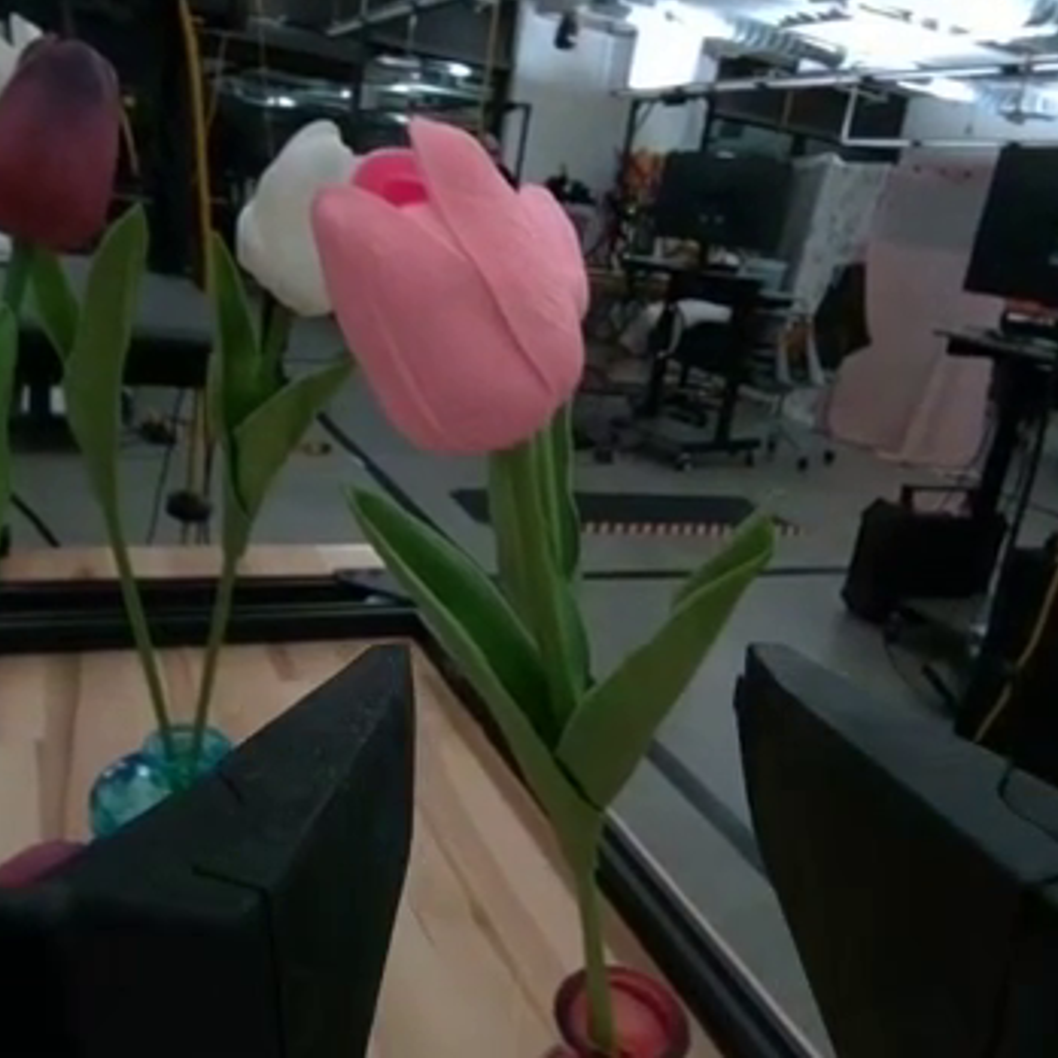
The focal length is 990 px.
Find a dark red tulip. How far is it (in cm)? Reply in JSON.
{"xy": [41, 150], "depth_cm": 21.3}
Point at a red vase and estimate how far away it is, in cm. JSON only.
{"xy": [636, 995], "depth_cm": 27.6}
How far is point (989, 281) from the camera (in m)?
2.796
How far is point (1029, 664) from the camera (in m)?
2.124
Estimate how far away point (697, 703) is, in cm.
246.6
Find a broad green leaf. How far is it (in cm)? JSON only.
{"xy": [478, 633], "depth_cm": 18.6}
